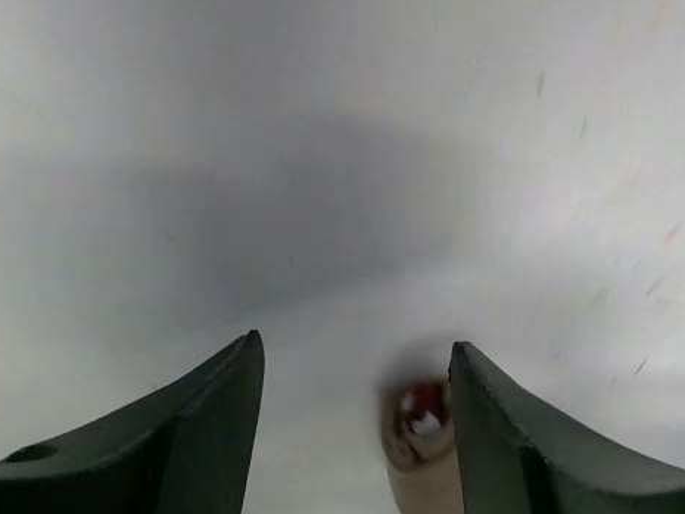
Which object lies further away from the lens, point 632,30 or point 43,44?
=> point 632,30
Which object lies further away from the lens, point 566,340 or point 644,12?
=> point 566,340
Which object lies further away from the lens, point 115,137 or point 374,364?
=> point 374,364
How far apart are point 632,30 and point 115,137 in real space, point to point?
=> approx. 14.8 centimeters
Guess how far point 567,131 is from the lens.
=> approx. 18.0 centimeters
